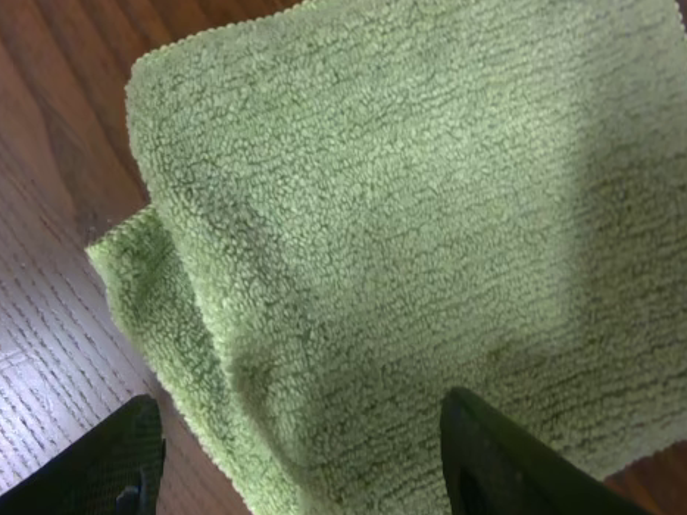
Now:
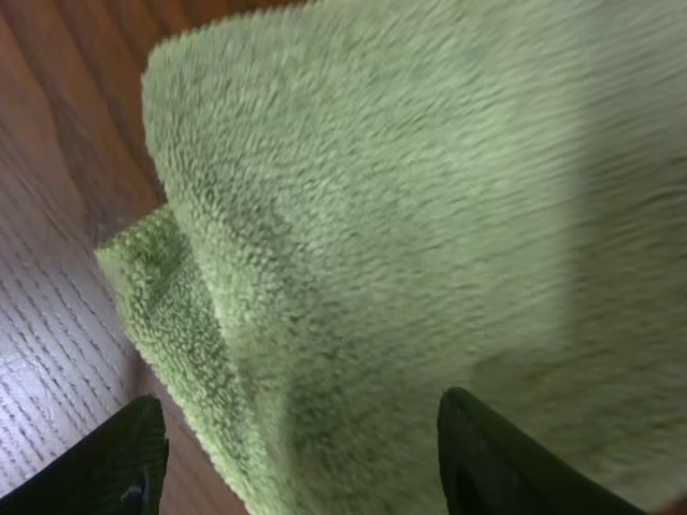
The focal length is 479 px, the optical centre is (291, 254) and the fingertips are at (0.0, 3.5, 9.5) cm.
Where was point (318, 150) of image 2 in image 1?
[288, 148]
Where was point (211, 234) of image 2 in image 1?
[190, 228]
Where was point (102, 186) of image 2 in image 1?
[92, 188]
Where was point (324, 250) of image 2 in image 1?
[296, 241]
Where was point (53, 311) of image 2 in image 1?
[49, 307]
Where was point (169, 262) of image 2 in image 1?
[155, 257]
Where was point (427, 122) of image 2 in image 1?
[388, 119]
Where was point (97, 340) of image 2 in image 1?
[91, 333]
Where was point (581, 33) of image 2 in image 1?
[528, 36]
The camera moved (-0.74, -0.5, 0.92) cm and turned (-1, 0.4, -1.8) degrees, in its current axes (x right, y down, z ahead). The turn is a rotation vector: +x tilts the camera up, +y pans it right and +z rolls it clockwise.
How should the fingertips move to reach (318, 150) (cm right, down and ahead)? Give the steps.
In image 1: (288, 148)
Lens distortion: small
Corrected for the turn = (288, 148) rotated by (1, -0.4, 1.8) degrees = (288, 139)
Shift in x = 288 − 318 = -30 px
Pixels from centre = 288 − 291 = -3 px
Depth = (focal length × move right − pixels from centre × move ahead) / shift = (479 × (-0.74) − (-3) × 0.92) / (-30) = (-354.46 − (-2.76)) / (-30) = -351.7 / (-30) = 11.7 cm
Right of the camera = (x − centre x) × depth / focal length = (318 − 291) × 11.7 / 479 = 0.7 cm
Down from the camera = (y − centre y) × depth / focal length = (150 − 254) × 11.7 / 479 = -2.5 cm
Offset = (right, down, depth) − fingertips = (0.7, -2.5, 11.7) − (0.0, 3.5, 9.5) = (0.7, -6.0, 2.2) cm
Between the fingers? no
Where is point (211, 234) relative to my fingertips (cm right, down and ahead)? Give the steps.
In image 1: (190, 228)
Lens distortion: small
Corrected for the turn = (190, 228) rotated by (1, -0.4, 1.8) degrees = (187, 216)
Shift in x = 187 − 211 = -24 px
Pixels from centre = 187 − 291 = -104 px
Depth = (focal length × move right − pixels from centre × move ahead) / shift = (479 × (-0.74) − (-104) × 0.92) / (-24) = (-354.46 − (-95.68)) / (-24) = -258.78 / (-24) = 10.8 cm
Right of the camera = (x − centre x) × depth / focal length = (211 − 291) × 10.8 / 479 = -1.8 cm
Down from the camera = (y − centre y) × depth / focal length = (234 − 254) × 10.8 / 479 = -0.5 cm
Offset = (right, down, depth) − fingertips = (-1.8, -0.5, 10.8) − (0.0, 3.5, 9.5) = (-1.8, -4.0, 1.3) cm
Between the fingers? no
